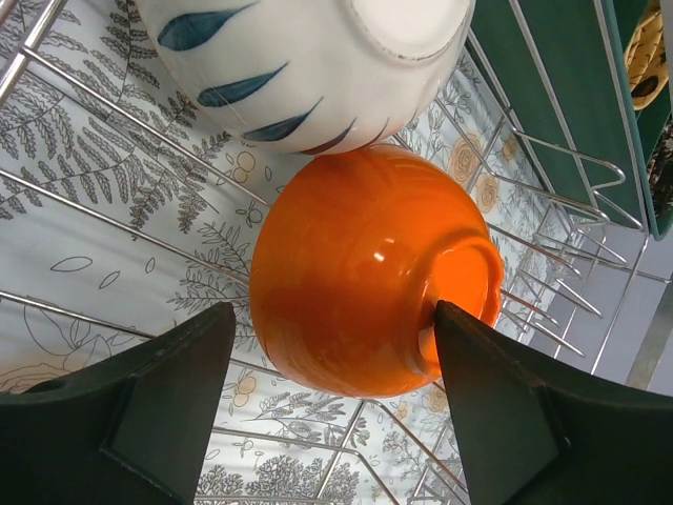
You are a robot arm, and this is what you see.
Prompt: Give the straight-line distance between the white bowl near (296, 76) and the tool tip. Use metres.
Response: Approximately 0.079 metres

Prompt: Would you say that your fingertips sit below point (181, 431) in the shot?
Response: No

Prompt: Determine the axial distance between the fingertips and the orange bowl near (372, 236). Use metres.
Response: Approximately 0.010 metres

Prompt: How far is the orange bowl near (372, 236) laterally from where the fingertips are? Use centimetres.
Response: Right: 1.3 centimetres

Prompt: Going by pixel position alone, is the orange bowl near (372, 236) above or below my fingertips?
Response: Above

